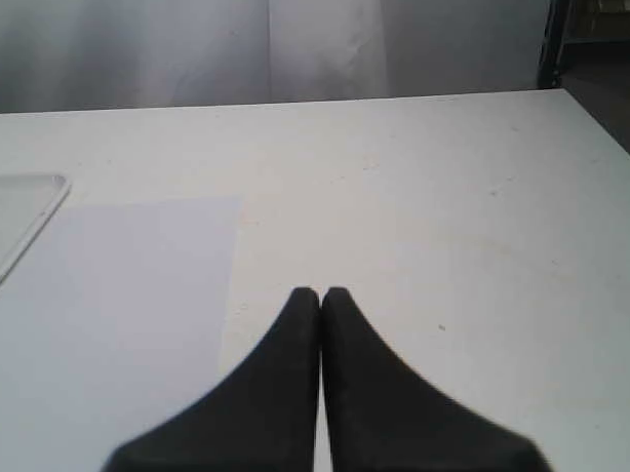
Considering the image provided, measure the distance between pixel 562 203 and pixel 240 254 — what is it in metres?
0.288

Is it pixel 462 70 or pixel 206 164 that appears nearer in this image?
pixel 206 164

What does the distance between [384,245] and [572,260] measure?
143 millimetres

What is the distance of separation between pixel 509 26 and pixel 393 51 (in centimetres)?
16.7

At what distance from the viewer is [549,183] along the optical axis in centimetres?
48.2

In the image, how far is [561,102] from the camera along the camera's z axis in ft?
2.061

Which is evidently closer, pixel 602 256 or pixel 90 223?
pixel 602 256

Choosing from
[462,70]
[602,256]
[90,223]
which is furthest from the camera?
[462,70]

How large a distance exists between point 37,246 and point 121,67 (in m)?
0.390

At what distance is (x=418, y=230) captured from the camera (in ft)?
1.421

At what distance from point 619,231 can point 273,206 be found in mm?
294

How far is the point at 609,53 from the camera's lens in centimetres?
252.2

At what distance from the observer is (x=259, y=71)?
72.9cm

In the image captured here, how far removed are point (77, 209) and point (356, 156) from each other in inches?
11.16

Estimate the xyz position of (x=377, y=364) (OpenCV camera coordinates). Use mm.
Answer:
(10, 21, 82)

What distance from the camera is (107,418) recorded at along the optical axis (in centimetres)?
30.2

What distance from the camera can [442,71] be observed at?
740 millimetres

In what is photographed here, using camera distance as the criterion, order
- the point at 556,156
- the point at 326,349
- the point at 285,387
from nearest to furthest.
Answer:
1. the point at 285,387
2. the point at 326,349
3. the point at 556,156

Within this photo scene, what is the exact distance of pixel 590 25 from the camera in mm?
2333

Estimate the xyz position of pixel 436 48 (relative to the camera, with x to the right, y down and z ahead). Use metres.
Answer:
(0.175, -0.270, 0.723)

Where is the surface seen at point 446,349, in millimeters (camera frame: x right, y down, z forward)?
(85, 73, 332)

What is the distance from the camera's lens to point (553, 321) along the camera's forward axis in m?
0.347

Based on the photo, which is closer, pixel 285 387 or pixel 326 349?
pixel 285 387
